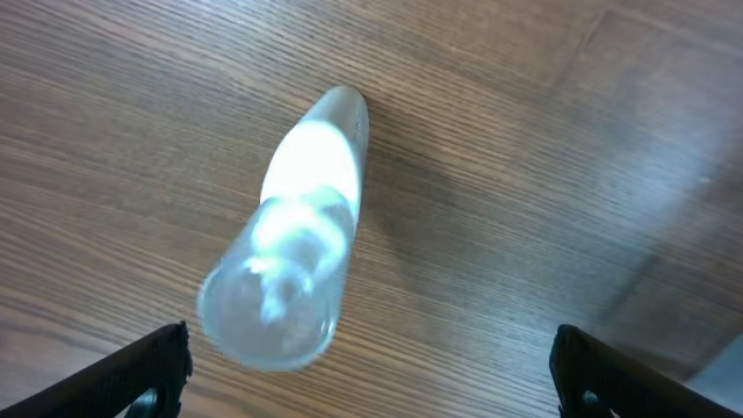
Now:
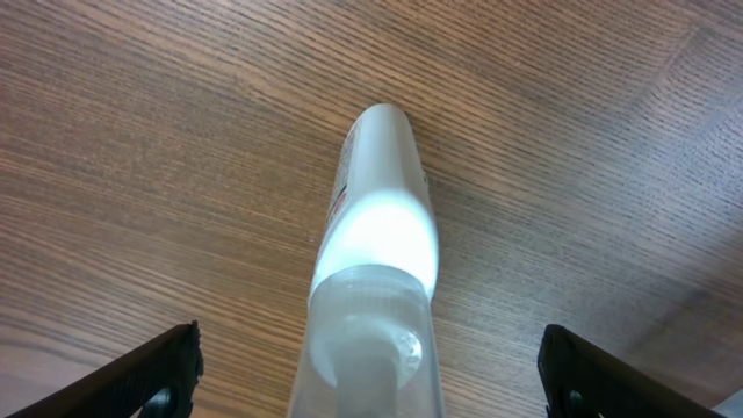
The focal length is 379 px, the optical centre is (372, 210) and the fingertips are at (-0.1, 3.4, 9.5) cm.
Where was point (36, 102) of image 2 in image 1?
[54, 100]
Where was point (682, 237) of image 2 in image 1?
[625, 203]
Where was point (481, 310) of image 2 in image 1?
[450, 283]
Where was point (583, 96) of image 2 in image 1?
[514, 75]
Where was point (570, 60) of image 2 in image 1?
[499, 44]
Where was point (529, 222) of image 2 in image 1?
[483, 192]
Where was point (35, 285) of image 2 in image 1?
[47, 270]
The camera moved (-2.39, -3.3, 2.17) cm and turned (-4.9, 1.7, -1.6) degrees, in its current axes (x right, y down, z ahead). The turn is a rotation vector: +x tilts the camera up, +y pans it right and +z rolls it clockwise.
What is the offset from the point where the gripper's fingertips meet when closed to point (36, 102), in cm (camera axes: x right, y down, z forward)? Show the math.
In image 1: (54, 100)
Lens distortion: small
Without the rotation = (54, 100) rotated by (4.9, -1.7, 1.6) degrees = (28, 51)
Disparity in y = 51 − 102 = -51 px
Pixels from centre = 51 − 210 = -159 px
Depth = (focal length × move down − pixels from centre × move ahead) / disparity = (379 × (-3.3) − (-159) × 2.17) / (-51) = (-1250.7 − (-345.03)) / (-51) = -905.67 / (-51) = 17.8 cm
Right of the camera ≈ -16.1 cm
Down from the camera ≈ -5.1 cm
Offset = (right, down, depth) − fingertips = (-16.1, -5.1, 17.8) − (-0.1, 3.4, 9.5) = (-16.0, -8.5, 8.3) cm
Is that point where the fingertips would close? no
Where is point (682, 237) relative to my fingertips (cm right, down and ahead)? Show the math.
In image 1: (625, 203)
Lens distortion: small
Without the rotation = (625, 203) rotated by (4.9, -1.7, 1.6) degrees = (611, 178)
Disparity in x = 611 − 682 = -71 px
Pixels from centre = 611 − 372 = 239 px
Depth = (focal length × move right − pixels from centre × move ahead) / disparity = (379 × (-2.39) − 239 × 2.17) / (-71) = (-905.81 − 518.63) / (-71) = -1424.44 / (-71) = 20.1 cm
Right of the camera ≈ 16.7 cm
Down from the camera ≈ 1.5 cm
Offset = (right, down, depth) − fingertips = (16.7, 1.5, 20.1) − (-0.1, 3.4, 9.5) = (16.8, -1.9, 10.6) cm
Is that point where the fingertips would close? no
